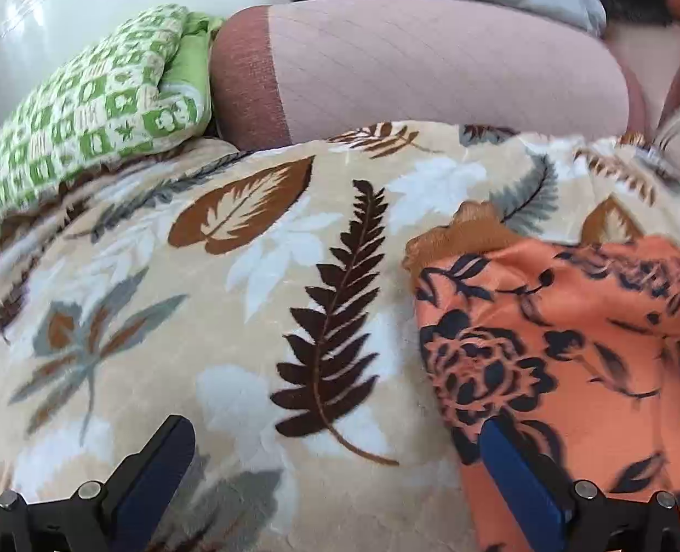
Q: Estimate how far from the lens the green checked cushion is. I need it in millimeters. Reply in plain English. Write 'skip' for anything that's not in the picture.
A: Estimated at 288 mm.
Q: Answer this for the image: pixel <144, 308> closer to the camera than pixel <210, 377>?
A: No.
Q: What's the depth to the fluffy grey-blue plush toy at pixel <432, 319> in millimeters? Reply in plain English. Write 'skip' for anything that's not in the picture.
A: skip
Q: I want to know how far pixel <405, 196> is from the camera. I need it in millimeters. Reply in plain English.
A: Estimated at 292 mm.
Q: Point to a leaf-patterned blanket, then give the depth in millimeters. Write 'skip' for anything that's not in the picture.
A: <249, 295>, 227 mm
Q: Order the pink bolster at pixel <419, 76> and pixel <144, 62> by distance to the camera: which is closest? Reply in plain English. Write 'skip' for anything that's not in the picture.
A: The nearer one is pixel <144, 62>.
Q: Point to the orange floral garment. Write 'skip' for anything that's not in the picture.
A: <583, 339>
